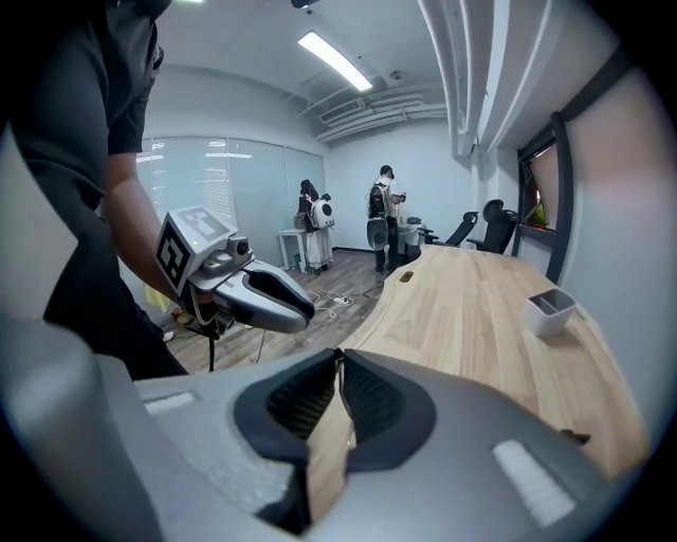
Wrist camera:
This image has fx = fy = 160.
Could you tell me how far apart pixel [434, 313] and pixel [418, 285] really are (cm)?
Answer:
approx 17.0 centimeters
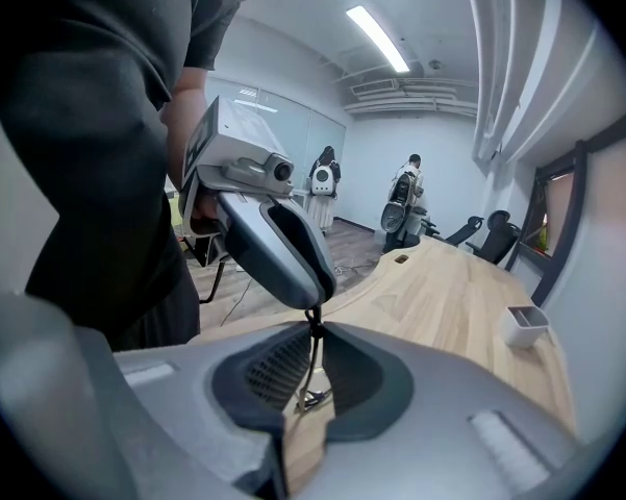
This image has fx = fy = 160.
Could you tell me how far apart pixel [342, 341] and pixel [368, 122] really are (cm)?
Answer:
approx 429.9 centimeters
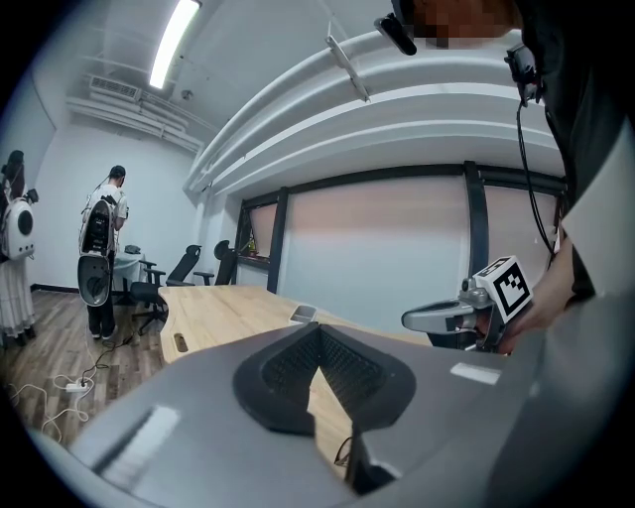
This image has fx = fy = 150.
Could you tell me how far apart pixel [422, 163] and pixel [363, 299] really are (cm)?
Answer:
approx 113.0 centimeters
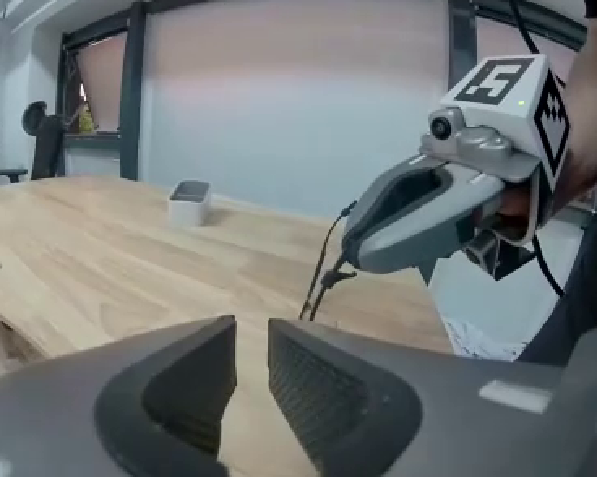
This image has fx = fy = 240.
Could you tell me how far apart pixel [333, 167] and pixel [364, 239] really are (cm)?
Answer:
approx 103.2 centimeters
